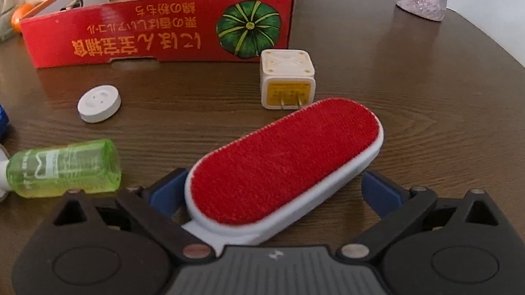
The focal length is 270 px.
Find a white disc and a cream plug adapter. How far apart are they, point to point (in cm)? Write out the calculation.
White disc: pixel (99, 103), depth ~ 19.1 cm
Cream plug adapter: pixel (286, 78), depth ~ 19.5 cm
Difference in the image plane ~ 15.7 cm
Depth difference = 19.5 - 19.1 = 0.4 cm
Straight-line distance = sqrt(difference in the image plane**2 + depth difference**2) = sqrt(15.7**2 + 0.4**2) = 15.7 cm
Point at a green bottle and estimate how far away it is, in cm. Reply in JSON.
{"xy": [63, 167], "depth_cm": 11.8}
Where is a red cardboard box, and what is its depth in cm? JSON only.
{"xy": [160, 34], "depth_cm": 23.6}
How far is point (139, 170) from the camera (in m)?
0.159
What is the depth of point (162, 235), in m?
0.060
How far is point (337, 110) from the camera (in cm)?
15.9
